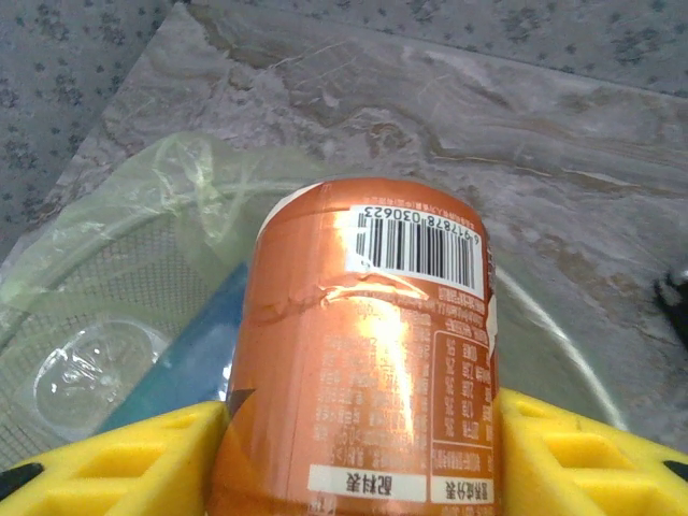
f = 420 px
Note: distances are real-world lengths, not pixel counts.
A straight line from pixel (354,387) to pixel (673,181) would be 47.1 centimetres long.
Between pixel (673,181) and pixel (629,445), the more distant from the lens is pixel (673,181).
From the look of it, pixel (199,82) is 59.2 centimetres from the camera.
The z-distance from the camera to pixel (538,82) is 47.0 centimetres.
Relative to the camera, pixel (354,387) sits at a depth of 6.8 centimetres.
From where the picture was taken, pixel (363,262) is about 7.8 centimetres away.
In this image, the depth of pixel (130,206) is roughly 17.5 centimetres.
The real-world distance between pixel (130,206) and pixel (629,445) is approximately 18.1 centimetres.
